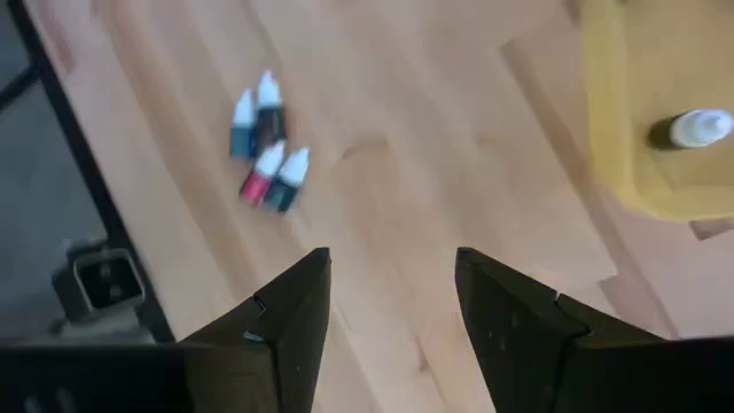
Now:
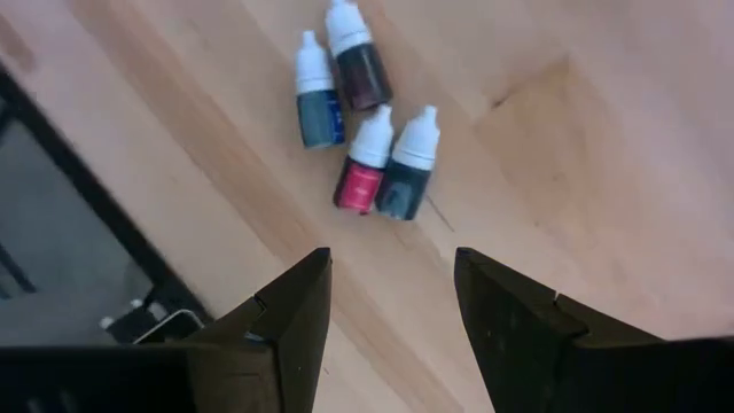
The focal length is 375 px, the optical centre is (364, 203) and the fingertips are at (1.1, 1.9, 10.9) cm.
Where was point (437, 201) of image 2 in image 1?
[303, 208]
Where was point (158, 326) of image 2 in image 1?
[103, 257]
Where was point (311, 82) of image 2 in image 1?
[241, 120]
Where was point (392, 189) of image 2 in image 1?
[275, 195]
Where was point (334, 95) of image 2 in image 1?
[253, 129]
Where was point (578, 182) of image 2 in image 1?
[383, 215]
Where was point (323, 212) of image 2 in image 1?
[234, 202]
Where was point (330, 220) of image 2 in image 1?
[237, 208]
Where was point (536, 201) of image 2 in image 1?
[360, 222]
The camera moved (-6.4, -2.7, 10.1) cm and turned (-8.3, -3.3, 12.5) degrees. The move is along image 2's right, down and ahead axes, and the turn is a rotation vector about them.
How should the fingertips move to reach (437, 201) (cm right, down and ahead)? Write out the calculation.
Match in image 1: (303, 208)
Lens distortion: small
With the camera's turn undone = (303, 208) rotated by (8.3, 3.3, -12.5) degrees = (321, 165)
Disparity in x = 321 − 437 = -116 px
Pixels from centre = 321 − 364 = -43 px
Depth = (focal length × move right − pixels from centre × move ahead) / disparity = (375 × (-6.4) − (-43) × 10.1) / (-116) = (-2400 − (-434.3)) / (-116) = -1965.7 / (-116) = 16.9 cm
Right of the camera = (x − centre x) × depth / focal length = (437 − 364) × 16.9 / 375 = 3.3 cm
Down from the camera = (y − centre y) × depth / focal length = (201 − 203) × 16.9 / 375 = -0.1 cm
From the fingertips = (right, down, depth) − fingertips = (3.3, -0.1, 16.9) − (1.1, 1.9, 10.9) = (2.2, -2.0, 6.0) cm
Is that point where the fingertips would close? no
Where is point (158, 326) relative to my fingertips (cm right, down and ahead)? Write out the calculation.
Match in image 1: (103, 257)
Lens distortion: small
With the camera's turn undone = (103, 257) rotated by (8.3, 3.3, -12.5) degrees = (149, 252)
Disparity in y = 252 − 326 = -74 px
Pixels from centre = 252 − 203 = 49 px
Depth = (focal length × move down − pixels from centre × move ahead) / disparity = (375 × (-2.7) − 49 × 10.1) / (-74) = (-1012.5 − 494.9) / (-74) = -1507.4 / (-74) = 20.4 cm
Right of the camera ≈ -11.4 cm
Down from the camera ≈ 6.7 cm
From the fingertips = (right, down, depth) − fingertips = (-11.4, 6.7, 20.4) − (1.1, 1.9, 10.9) = (-12.5, 4.8, 9.5) cm
Is that point where the fingertips would close? no
